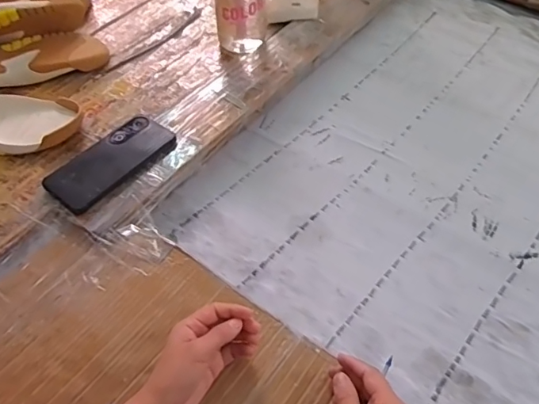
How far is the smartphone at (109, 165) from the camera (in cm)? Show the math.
Opposite edges: (57, 200), (162, 126)
True span across the view ≈ 16.9 cm
Span in the image = √((162 - 57)² + (200 - 126)²) = 128 px
Focal length ≈ 480 px
Distance from the camera = focal length · true span / span in the image = 480 · 16.9 / 128 = 63.4 cm
